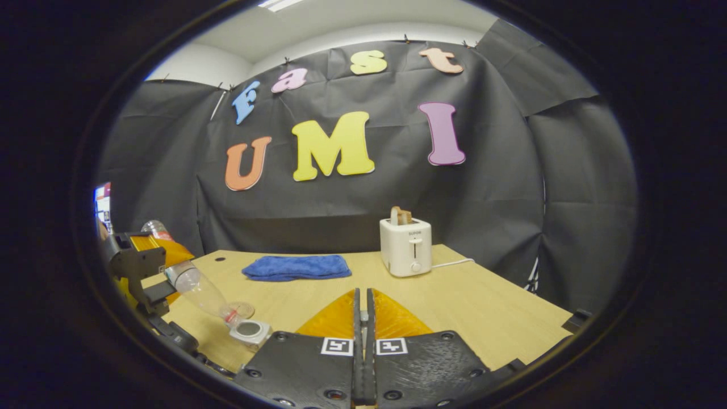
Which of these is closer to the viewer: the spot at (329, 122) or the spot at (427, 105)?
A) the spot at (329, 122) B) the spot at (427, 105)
B)

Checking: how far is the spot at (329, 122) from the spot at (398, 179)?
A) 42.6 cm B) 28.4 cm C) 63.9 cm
A)

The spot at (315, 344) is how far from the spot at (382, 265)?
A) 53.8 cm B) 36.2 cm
A)

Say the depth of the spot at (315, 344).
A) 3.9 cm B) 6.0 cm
B)

